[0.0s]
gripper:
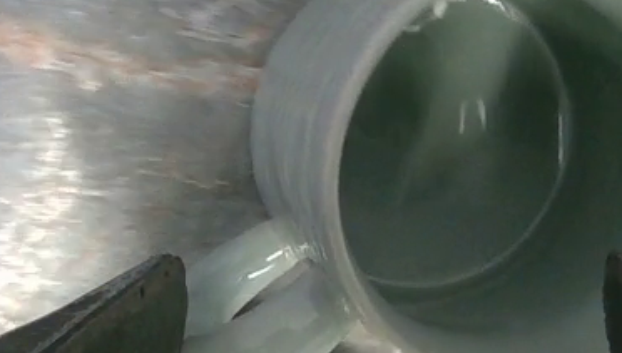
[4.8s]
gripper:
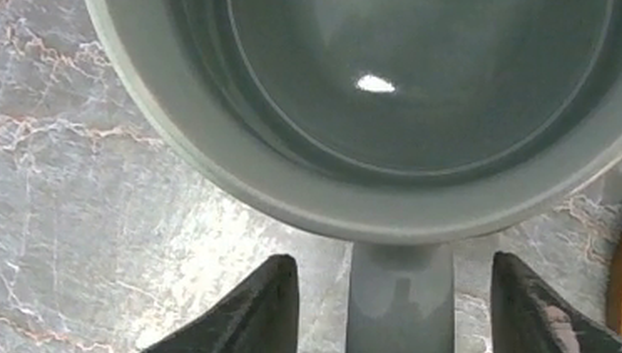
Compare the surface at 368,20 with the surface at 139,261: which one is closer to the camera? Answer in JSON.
{"result": "surface at 368,20"}

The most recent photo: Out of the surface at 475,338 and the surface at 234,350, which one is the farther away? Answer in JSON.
{"result": "surface at 475,338"}

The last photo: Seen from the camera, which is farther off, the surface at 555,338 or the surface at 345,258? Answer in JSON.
{"result": "surface at 345,258"}

